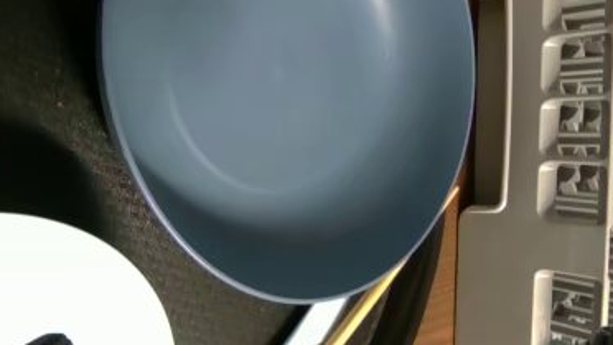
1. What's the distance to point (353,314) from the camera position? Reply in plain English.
Point (353,314) sits 29.0 cm from the camera.
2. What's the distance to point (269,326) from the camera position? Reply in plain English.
Point (269,326) sits 26.9 cm from the camera.
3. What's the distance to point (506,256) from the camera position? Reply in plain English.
Point (506,256) sits 35.5 cm from the camera.
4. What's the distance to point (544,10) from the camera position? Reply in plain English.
Point (544,10) sits 33.0 cm from the camera.
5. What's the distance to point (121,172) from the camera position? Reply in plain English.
Point (121,172) sits 21.6 cm from the camera.
